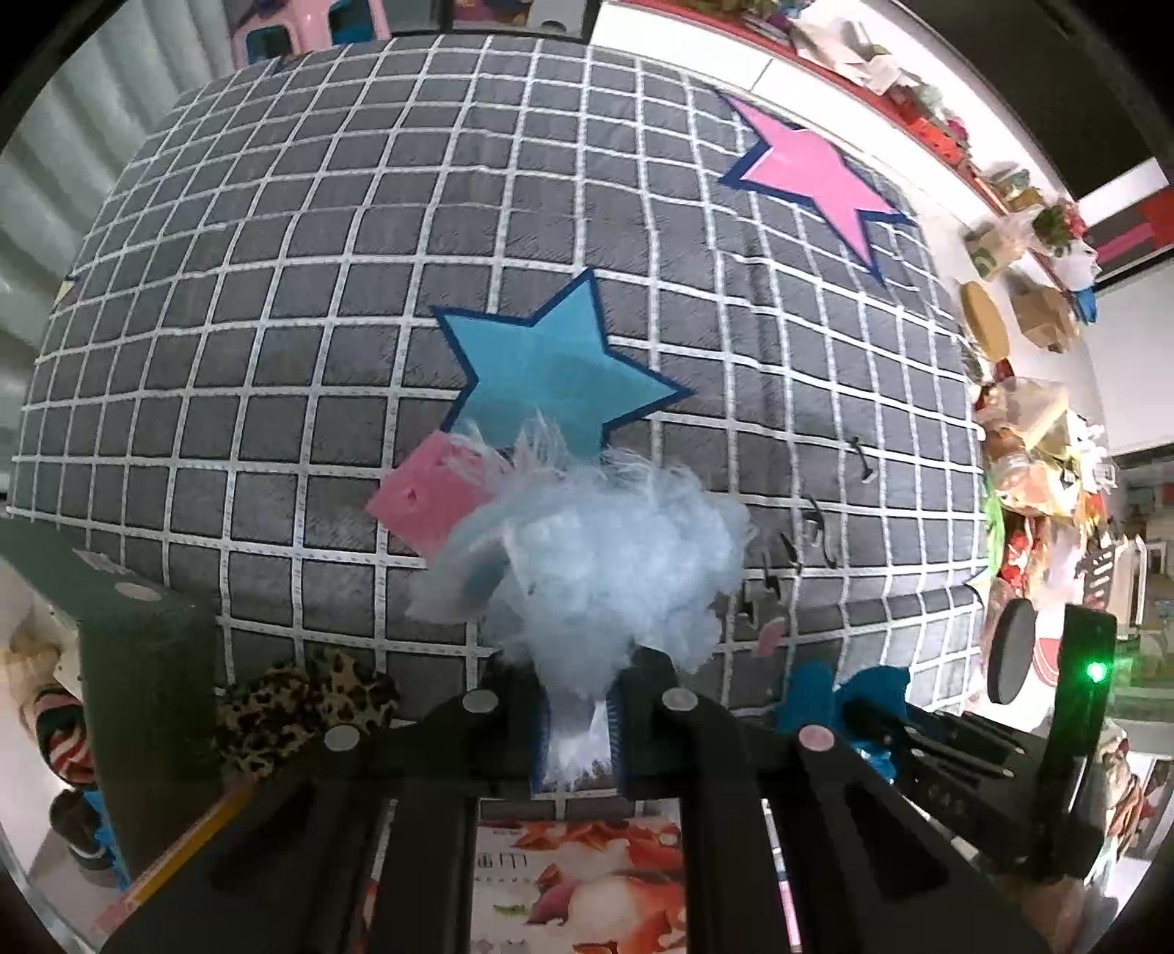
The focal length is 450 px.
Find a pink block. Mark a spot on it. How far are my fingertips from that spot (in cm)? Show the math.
Where the fingertips would meet: at (575, 618), depth ≈ 13.1 cm
Pink block: at (430, 499), depth ≈ 17.7 cm
Forward = object depth - fingertip depth = 17.7 - 13.1 = 4.6 cm
Right of the fingertips ≈ -5.9 cm
Down from the fingertips ≈ -3.5 cm
Total distance = √(forward² + right² + down²) = √(4.6² + (-5.9)² + (-3.5)²) = 8.3 cm
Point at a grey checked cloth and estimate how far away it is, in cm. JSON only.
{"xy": [294, 293], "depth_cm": 19.1}
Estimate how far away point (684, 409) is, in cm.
22.6
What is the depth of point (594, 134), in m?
0.236
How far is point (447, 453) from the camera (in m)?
0.182
